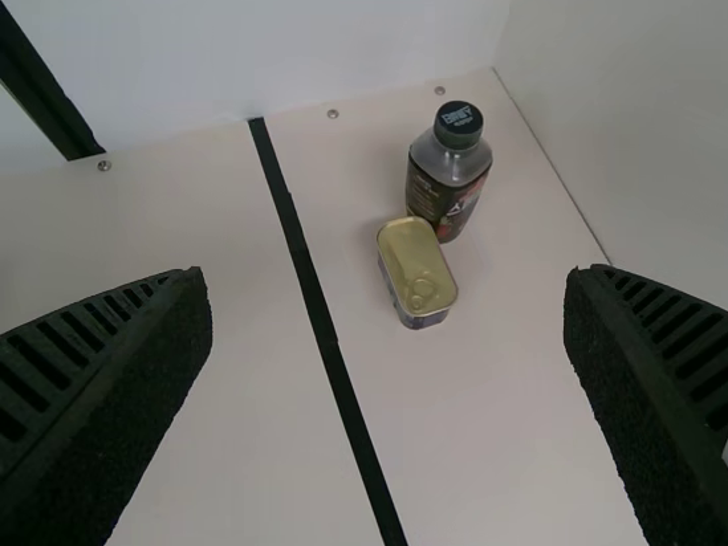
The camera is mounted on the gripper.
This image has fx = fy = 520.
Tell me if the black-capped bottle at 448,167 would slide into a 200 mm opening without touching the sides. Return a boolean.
True

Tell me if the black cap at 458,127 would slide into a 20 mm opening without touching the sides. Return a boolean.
False

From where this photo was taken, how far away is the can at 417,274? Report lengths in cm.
48.7 cm.

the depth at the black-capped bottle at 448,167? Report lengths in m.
0.448 m.

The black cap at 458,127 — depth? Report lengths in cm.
42.3 cm.

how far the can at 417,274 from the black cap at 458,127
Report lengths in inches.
5.6 in.

